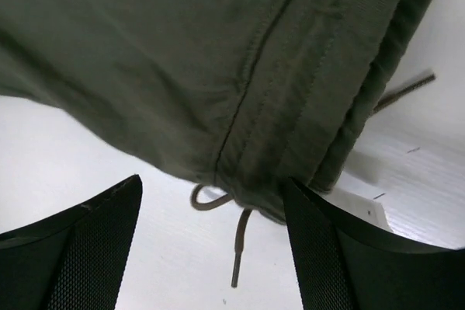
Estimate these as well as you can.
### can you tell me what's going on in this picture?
a dark green piece of clothing with brown cords sticking out is lying on a white surface, with two black gripper fingers reaching in from the bottom.

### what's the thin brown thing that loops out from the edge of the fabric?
it looks like a cord or drawstring.

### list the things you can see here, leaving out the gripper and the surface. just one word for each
garment, cord

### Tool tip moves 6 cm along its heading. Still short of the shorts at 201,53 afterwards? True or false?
true

